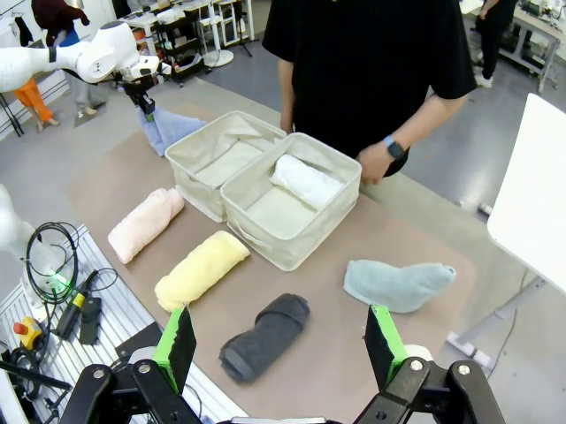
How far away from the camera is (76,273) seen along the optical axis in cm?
88.4

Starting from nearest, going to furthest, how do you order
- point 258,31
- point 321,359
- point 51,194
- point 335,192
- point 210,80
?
point 321,359, point 335,192, point 51,194, point 210,80, point 258,31

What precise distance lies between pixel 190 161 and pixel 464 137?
240.8cm

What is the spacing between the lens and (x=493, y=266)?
5.547 feet

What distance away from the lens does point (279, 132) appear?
34.49 inches

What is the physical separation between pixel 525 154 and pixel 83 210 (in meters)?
1.585

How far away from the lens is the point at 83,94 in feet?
8.730

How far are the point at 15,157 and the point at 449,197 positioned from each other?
413.6 cm

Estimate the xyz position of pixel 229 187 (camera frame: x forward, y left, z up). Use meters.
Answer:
(0.740, 0.125, 0.074)

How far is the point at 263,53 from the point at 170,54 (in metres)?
1.082

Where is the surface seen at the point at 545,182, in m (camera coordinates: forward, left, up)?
(0.881, -0.952, 0.135)

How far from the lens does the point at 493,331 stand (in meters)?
1.431

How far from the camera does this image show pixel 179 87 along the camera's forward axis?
292.4 cm

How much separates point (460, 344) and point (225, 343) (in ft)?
4.414

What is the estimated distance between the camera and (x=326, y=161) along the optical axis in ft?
2.673

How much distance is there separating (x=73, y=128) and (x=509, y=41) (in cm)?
561.0

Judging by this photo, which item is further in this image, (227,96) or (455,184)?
(227,96)

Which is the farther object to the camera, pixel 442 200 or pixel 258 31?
pixel 258 31

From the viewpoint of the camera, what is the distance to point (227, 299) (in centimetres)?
69.5

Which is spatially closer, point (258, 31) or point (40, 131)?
point (40, 131)

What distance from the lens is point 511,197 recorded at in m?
0.847

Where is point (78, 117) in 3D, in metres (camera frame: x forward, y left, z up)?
(2.841, 2.204, 1.104)

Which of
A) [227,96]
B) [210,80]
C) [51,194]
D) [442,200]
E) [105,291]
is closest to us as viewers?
[105,291]
